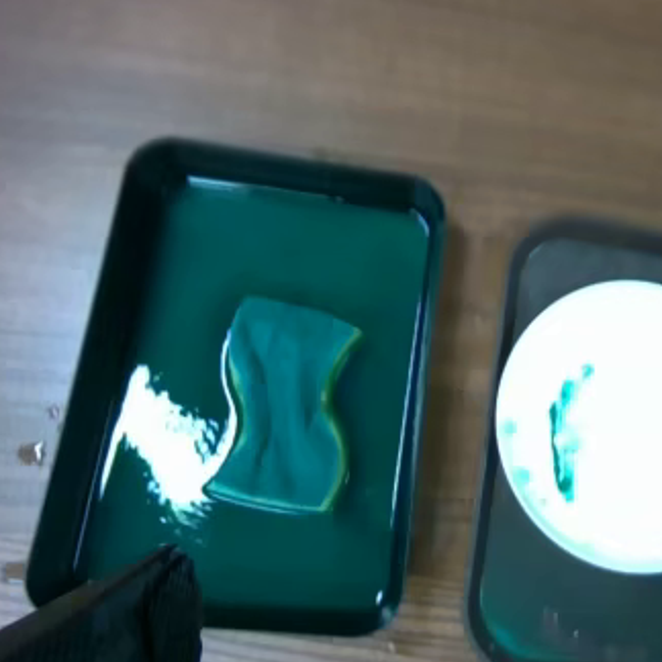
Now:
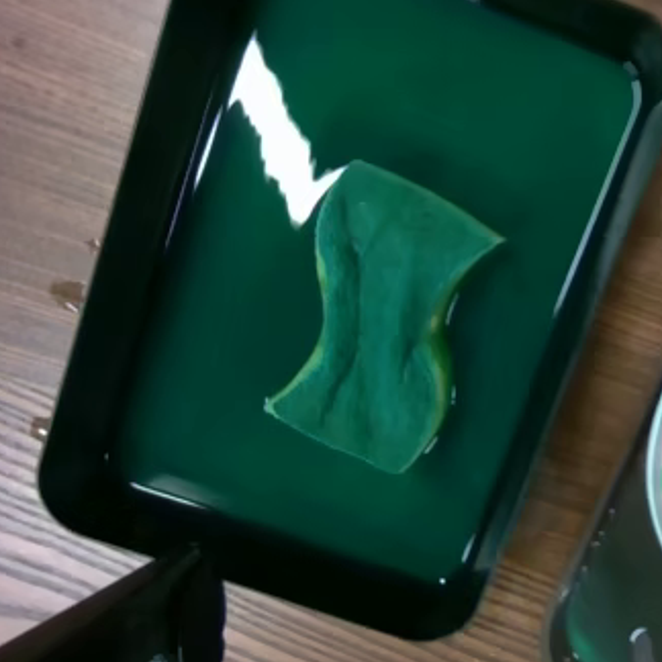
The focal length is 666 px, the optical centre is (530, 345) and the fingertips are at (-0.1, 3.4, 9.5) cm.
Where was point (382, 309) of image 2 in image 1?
[284, 389]
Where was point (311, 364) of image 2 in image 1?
[239, 444]
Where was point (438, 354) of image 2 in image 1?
[331, 417]
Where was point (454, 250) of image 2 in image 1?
[328, 340]
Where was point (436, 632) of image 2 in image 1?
[375, 625]
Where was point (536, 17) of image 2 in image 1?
[349, 197]
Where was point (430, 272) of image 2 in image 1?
[313, 358]
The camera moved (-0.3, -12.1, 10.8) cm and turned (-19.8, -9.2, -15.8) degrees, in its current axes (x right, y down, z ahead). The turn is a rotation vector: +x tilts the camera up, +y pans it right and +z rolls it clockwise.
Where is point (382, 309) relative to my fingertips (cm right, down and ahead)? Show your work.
Match in image 1: (284, 389)
Lens distortion: small
With the camera's turn undone = (284, 389) rotated by (19.8, 9.2, 15.8) degrees = (419, 104)
Shift in y = 104 - 309 = -205 px
Pixels from centre = 104 - 345 = -241 px
Depth = (focal length * move down - pixels from centre * move ahead) / shift = (666 * (-12.1) - (-241) * 10.8) / (-205) = (-8058.6 - (-2602.8)) / (-205) = -5455.8 / (-205) = 26.6 cm
Right of the camera = (x - centre x) * depth / focal length = (382 - 530) * 26.6 / 666 = -5.9 cm
Down from the camera = (y - centre y) * depth / focal length = (309 - 345) * 26.6 / 666 = -1.4 cm
From the fingertips = (right, down, depth) - fingertips = (-5.9, -1.4, 26.6) - (-0.1, 3.4, 9.5) = (-5.8, -4.8, 17.1) cm
Is that point where the fingertips would close? no
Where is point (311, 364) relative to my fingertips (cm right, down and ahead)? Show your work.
Match in image 1: (239, 444)
Lens distortion: small
With the camera's turn undone = (239, 444) rotated by (19.8, 9.2, 15.8) degrees = (369, 148)
Shift in y = 148 - 364 = -216 px
Pixels from centre = 148 - 345 = -197 px
Depth = (focal length * move down - pixels from centre * move ahead) / shift = (666 * (-12.1) - (-197) * 10.8) / (-216) = (-8058.6 - (-2127.6)) / (-216) = -5931 / (-216) = 27.5 cm
Right of the camera = (x - centre x) * depth / focal length = (311 - 530) * 27.5 / 666 = -9.0 cm
Down from the camera = (y - centre y) * depth / focal length = (364 - 345) * 27.5 / 666 = 0.8 cm
From the fingertips = (right, down, depth) - fingertips = (-9.0, 0.8, 27.5) - (-0.1, 3.4, 9.5) = (-8.9, -2.6, 18.0) cm
Is that point where the fingertips would close? no
